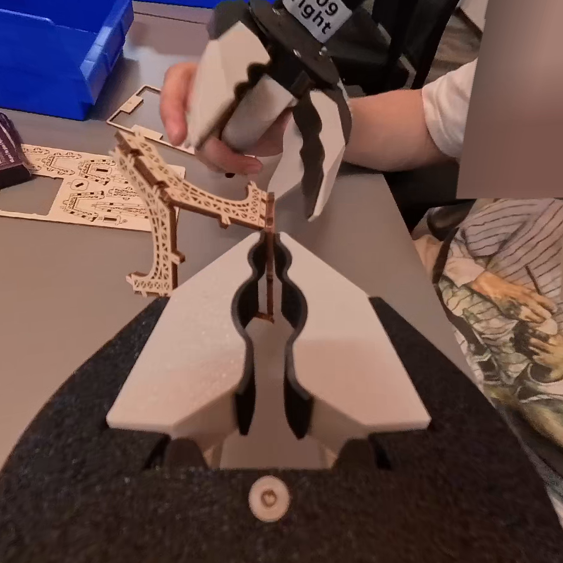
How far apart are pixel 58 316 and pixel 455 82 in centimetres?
45.9

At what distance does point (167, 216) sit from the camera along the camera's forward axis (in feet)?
0.355

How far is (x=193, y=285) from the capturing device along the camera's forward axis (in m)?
0.101

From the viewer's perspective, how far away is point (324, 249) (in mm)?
339

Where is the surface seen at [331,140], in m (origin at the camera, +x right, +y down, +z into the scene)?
(0.027, -0.079, 0.184)

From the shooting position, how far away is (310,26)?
0.748ft

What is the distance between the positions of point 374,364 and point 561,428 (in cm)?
30.2

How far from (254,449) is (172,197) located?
193 millimetres

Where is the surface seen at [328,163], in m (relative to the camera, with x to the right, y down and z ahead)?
(0.024, -0.061, 0.170)

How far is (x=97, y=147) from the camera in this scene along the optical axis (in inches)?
13.28

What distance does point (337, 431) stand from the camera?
0.069 meters

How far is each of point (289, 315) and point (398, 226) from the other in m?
0.307

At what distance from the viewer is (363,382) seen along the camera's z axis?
0.241 ft

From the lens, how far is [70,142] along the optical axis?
0.333 m

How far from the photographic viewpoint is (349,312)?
0.304 ft

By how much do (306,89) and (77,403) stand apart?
21.7 cm

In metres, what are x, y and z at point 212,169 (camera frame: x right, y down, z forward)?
(-0.054, -0.087, 0.253)
